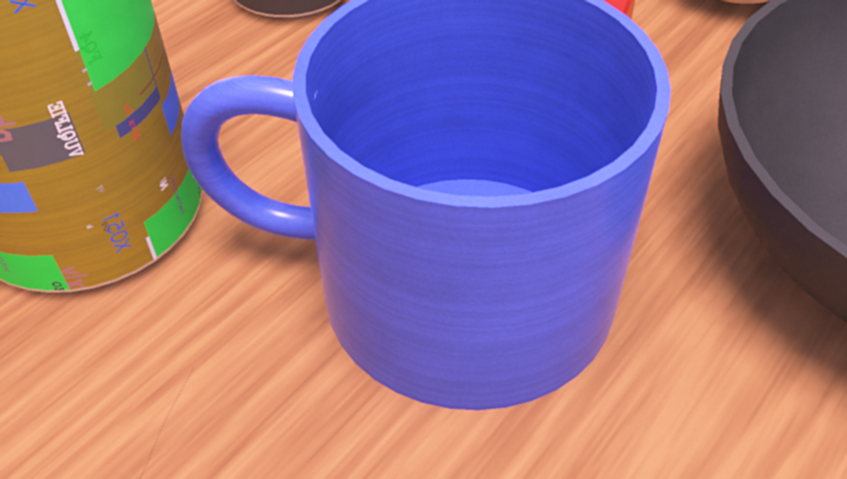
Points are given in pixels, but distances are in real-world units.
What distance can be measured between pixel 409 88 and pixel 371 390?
88mm

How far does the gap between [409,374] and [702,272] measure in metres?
0.10

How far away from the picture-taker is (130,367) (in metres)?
0.24

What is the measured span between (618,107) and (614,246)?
0.05 metres

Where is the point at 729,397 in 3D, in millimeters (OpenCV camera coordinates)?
(83, 43, 236)

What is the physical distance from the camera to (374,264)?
0.656ft

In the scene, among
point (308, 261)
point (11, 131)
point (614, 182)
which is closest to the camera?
point (614, 182)

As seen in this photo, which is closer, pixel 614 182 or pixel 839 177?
pixel 614 182

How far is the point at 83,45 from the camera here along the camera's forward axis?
0.21 meters

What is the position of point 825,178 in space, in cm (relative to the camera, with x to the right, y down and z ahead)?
(13.2, -2.0, 28.4)

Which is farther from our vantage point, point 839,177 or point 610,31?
point 839,177

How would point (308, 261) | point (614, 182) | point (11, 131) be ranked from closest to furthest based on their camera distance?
point (614, 182)
point (11, 131)
point (308, 261)

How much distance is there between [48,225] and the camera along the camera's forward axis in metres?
0.24

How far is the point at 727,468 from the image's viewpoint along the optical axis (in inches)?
8.73

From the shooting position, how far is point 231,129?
1.020ft

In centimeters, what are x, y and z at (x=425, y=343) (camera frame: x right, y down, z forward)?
(0.1, 2.6, 21.4)

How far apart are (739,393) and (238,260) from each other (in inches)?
5.99

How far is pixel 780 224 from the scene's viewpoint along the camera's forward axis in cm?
21.5

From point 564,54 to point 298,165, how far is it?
0.344 ft

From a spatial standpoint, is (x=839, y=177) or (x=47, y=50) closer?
(x=47, y=50)

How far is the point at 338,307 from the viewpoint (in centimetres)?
23.3

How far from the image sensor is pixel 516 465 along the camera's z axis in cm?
22.3

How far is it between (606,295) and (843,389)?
0.247 feet
